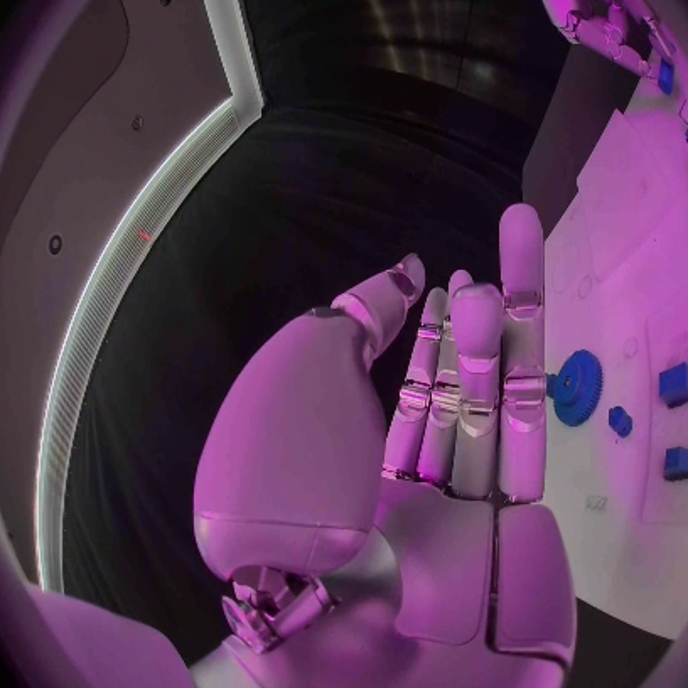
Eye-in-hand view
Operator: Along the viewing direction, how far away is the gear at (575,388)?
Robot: 134 mm from the camera.
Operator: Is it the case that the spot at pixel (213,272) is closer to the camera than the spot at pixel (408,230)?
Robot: no
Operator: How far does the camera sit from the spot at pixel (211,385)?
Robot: The depth is 781 mm.
